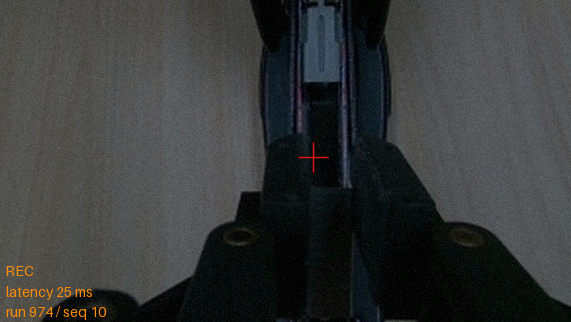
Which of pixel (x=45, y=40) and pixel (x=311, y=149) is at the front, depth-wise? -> pixel (x=311, y=149)
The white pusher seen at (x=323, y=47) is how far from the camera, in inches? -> 6
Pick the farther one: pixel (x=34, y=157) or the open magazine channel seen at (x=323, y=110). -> pixel (x=34, y=157)
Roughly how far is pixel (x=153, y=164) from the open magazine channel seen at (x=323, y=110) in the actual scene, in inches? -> 3
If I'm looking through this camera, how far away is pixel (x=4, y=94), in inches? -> 8
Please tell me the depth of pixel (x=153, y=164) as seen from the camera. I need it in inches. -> 7
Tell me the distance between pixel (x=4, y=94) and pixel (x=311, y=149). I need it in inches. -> 6
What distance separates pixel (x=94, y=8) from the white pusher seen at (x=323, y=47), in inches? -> 5
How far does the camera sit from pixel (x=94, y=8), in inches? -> 8
